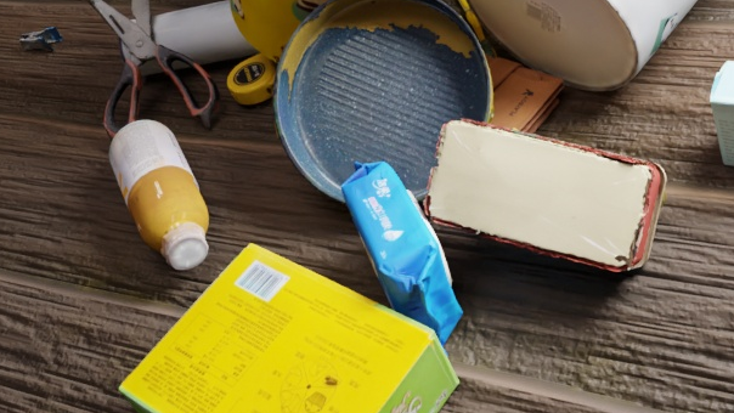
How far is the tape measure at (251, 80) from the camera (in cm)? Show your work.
Endpoints: (253, 55), (253, 106)
True size: about 5.3 cm
Size in the image = 106 - 55 = 51 px
Focal length: about 1120 px
Depth = focal length * true size / size in the image = 1120 * 5.3 / 51 = 116.4 cm
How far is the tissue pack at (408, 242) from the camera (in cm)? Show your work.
Endpoints: (365, 162), (444, 344)
True size: about 15.6 cm
Size in the image = sqrt((444 - 365)^2 + (344 - 162)^2) = 198 px
Depth = focal length * true size / size in the image = 1120 * 15.6 / 198 = 88.2 cm
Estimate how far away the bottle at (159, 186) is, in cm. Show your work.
Endpoints: (128, 122), (196, 267)
True size: about 15.1 cm
Size in the image = sqrt((196 - 128)^2 + (267 - 122)^2) = 160 px
Depth = focal length * true size / size in the image = 1120 * 15.1 / 160 = 105.7 cm
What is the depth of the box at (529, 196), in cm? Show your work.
Endpoints: (431, 168), (656, 222)
True size: about 17.6 cm
Size in the image = sqrt((656 - 431)^2 + (222 - 168)^2) = 231 px
Depth = focal length * true size / size in the image = 1120 * 17.6 / 231 = 85.3 cm
